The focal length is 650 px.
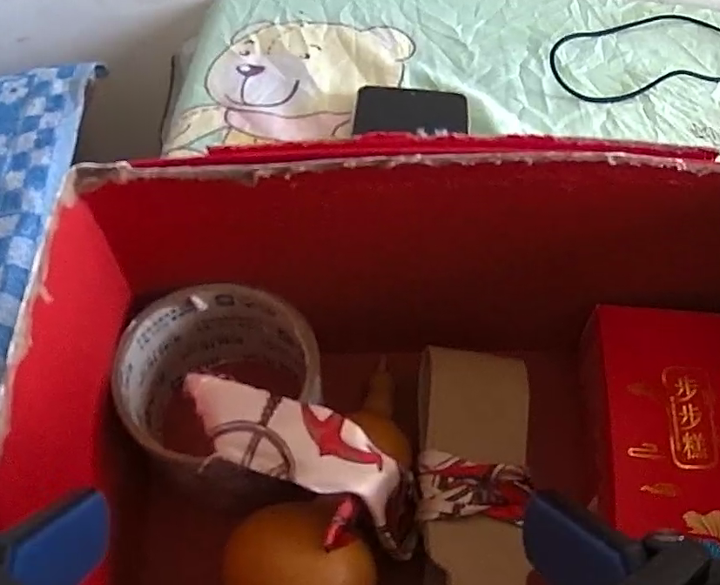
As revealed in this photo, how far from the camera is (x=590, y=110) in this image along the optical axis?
17.09 inches

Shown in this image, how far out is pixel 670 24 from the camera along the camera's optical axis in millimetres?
512

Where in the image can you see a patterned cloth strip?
[301, 445]

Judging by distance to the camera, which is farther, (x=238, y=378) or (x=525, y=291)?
(x=238, y=378)

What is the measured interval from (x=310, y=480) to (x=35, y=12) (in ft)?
1.858

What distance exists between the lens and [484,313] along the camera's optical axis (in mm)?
289

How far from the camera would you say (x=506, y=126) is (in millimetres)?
414

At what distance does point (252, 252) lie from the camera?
251 mm

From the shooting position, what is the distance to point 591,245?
250 millimetres

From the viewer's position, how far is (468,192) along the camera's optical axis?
226 millimetres

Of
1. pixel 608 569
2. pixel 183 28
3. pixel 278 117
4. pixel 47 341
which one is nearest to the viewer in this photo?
pixel 608 569

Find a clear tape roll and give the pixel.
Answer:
[213, 358]

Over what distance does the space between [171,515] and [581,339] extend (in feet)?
0.678

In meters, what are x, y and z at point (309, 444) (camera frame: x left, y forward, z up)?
(0.016, 0.207, -0.050)

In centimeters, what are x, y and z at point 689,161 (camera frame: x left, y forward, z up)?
(-12.2, 21.5, 5.0)

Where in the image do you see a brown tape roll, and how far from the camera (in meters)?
(475, 402), 0.263 meters

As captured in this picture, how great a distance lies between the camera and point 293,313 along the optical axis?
0.259 metres

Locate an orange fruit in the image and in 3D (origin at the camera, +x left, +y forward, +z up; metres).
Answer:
(301, 577), at (0.019, 0.200, -0.094)

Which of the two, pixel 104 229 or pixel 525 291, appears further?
pixel 525 291

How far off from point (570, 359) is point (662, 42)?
351mm

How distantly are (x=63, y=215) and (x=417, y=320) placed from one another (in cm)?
16.0

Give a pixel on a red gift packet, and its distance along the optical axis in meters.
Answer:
(676, 419), 0.246 meters
